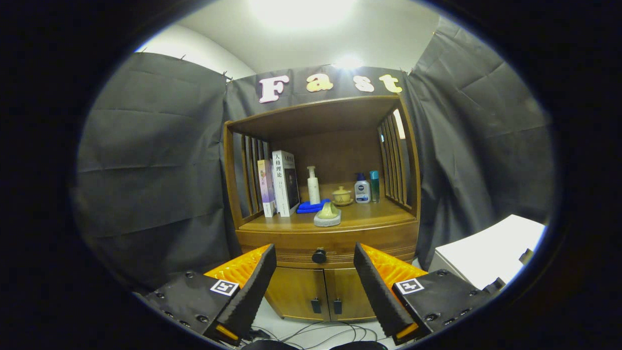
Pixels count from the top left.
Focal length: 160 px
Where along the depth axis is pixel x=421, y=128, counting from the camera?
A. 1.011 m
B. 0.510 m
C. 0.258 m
A
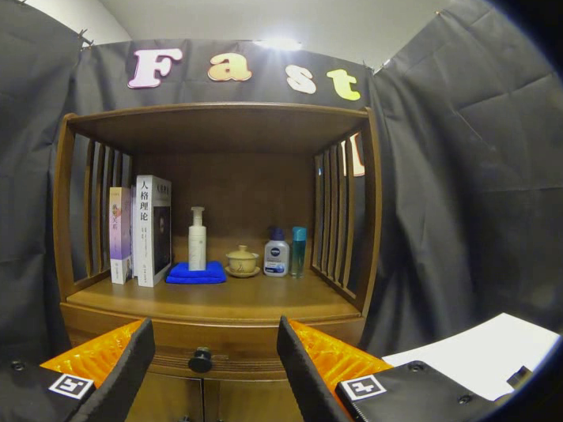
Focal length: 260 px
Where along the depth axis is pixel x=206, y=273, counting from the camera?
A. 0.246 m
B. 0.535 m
B
